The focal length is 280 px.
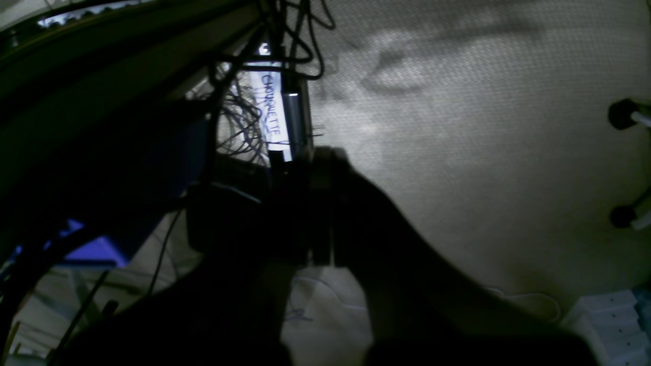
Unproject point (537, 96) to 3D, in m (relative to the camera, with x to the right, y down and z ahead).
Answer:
(0.490, -0.201, 0.641)

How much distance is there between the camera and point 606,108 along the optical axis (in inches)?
25.63

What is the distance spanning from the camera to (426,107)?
26.11 inches

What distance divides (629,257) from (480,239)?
1.807ft

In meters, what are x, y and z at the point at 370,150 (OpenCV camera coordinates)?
(0.117, -0.088, 0.733)

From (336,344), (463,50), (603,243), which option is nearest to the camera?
(463,50)

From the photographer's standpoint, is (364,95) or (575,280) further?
(575,280)

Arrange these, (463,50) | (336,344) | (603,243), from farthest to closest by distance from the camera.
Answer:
(336,344) > (603,243) > (463,50)

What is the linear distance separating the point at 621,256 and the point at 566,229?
0.288 meters

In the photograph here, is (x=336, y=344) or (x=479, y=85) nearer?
(x=479, y=85)

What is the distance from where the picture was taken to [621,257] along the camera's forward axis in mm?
941

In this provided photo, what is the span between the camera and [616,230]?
86.8 cm

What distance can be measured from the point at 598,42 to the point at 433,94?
1.134 ft

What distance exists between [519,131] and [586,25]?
0.241 m

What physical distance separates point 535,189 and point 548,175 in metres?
0.051

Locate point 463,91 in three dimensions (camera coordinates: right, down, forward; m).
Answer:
(0.316, -0.212, 0.639)

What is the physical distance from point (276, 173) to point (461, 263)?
2.366 ft

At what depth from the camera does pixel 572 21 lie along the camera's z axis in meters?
0.556

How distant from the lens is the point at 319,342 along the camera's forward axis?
128.6 cm

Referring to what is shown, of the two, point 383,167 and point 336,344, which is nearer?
point 383,167

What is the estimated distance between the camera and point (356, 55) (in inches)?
23.85

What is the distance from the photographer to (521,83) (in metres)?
0.625

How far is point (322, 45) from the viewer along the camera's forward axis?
1.955 feet
